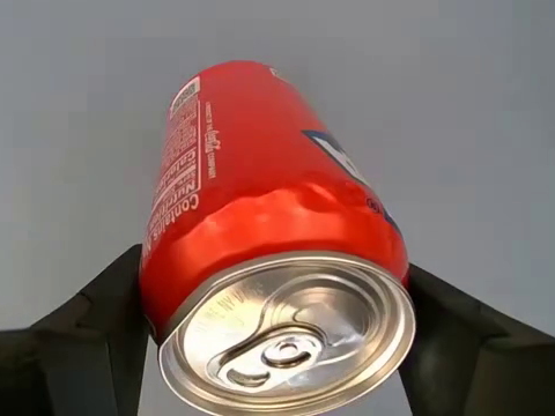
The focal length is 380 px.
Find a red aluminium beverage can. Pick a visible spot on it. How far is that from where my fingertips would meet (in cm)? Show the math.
Where the fingertips would meet: at (273, 273), depth ~ 10.9 cm
Red aluminium beverage can: at (264, 231), depth ~ 6.9 cm
Forward = object depth - fingertip depth = 6.9 - 10.9 = -4.0 cm
Right of the fingertips ~ -0.6 cm
Down from the fingertips ~ -1.4 cm
Straight-line distance = sqrt(forward**2 + right**2 + down**2) = sqrt((-4.0)**2 + (-0.6)**2 + (-1.4)**2) = 4.3 cm
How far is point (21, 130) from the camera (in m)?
0.21
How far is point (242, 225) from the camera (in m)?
0.07
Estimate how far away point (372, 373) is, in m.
0.09
